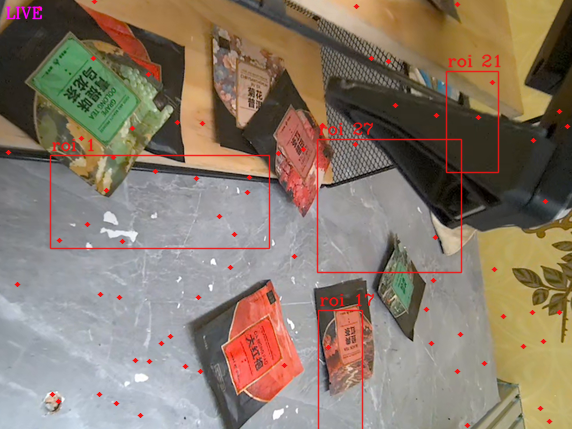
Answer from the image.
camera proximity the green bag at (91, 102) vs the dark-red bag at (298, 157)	the green bag
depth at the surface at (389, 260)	18.0 in
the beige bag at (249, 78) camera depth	12.3 in
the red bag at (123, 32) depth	9.4 in
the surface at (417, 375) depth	18.6 in
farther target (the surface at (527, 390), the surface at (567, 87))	the surface at (527, 390)
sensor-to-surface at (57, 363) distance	7.7 in
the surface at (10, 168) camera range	7.7 in
